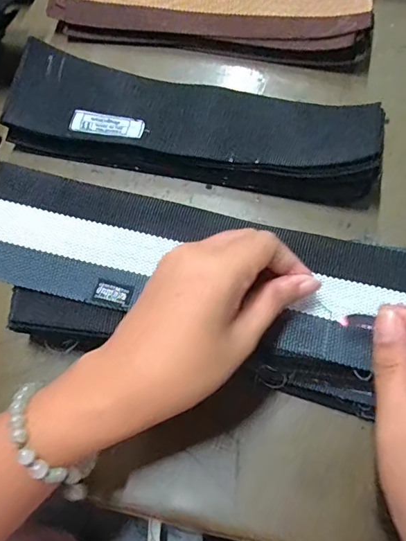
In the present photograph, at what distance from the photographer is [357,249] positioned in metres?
0.27

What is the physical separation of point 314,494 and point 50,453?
0.555ft

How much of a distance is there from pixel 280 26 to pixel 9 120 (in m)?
0.25

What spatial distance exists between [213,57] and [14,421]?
0.36 metres

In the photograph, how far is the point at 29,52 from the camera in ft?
1.21

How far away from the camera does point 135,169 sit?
0.37m

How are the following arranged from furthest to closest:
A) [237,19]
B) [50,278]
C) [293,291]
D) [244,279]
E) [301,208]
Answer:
[237,19] > [301,208] > [50,278] > [293,291] > [244,279]

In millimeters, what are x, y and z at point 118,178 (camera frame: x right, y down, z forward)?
(-71, -78, 377)

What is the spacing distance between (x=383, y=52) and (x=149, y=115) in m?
0.23

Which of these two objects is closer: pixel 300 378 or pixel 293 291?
pixel 293 291

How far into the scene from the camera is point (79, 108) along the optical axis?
365mm

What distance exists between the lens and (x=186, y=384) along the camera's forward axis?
21.4 centimetres

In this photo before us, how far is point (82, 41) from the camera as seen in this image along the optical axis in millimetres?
431

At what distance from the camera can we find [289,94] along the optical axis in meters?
0.40

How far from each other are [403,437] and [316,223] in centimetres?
17.7

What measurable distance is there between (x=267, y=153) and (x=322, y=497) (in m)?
0.24

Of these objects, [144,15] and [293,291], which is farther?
[144,15]

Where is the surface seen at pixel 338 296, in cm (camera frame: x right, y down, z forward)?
(8.2, 1.6, 26.8)

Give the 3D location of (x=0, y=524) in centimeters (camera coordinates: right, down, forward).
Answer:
(-10.9, 13.7, 24.7)

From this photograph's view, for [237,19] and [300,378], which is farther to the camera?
[237,19]

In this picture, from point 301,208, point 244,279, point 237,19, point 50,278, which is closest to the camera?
point 244,279

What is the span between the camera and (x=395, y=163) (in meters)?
0.36

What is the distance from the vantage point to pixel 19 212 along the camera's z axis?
11.32 inches
